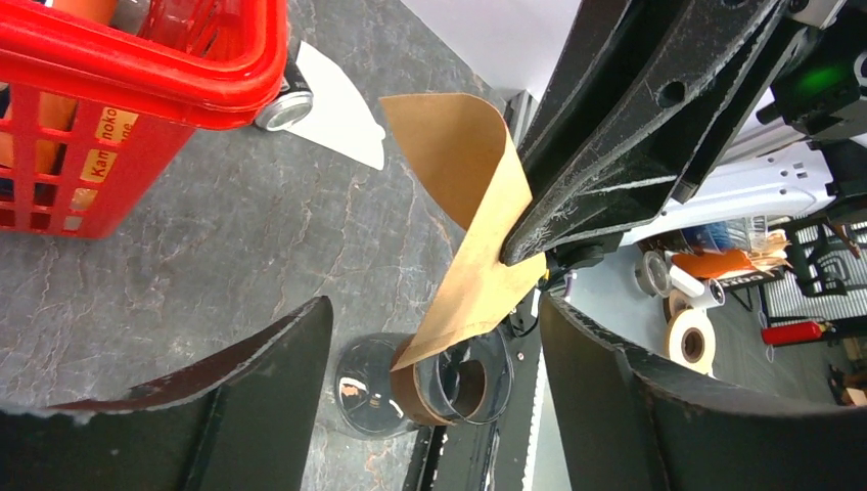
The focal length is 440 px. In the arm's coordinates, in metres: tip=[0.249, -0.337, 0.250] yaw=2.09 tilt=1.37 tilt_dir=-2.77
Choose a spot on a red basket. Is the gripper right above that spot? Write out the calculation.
Red basket: pixel (151, 91)
Spot straight below the gripper: (245, 385)
Offset right in the image ~ -0.094 m
Offset up in the image ~ 0.042 m
Image right, in the arm's axes = (cos(yaw), sin(yaw)) = (cos(2.09), sin(2.09)) = (-0.496, 0.868)
Image up, in the arm's axes = (-sin(yaw), cos(yaw)) = (-0.868, -0.496)
Move = offset right * image right + offset up * image up = -0.094 * (-0.496, 0.868) + 0.042 * (-0.868, -0.496) = (0.010, -0.102) m
New position = tip + move = (0.249, -0.337) + (0.010, -0.102) = (0.259, -0.439) m
Length of the move = sqrt(0.010**2 + (-0.102)**2) = 0.102 m
Lined up (within 0.02 m)? 0.102 >= 0.02, so no
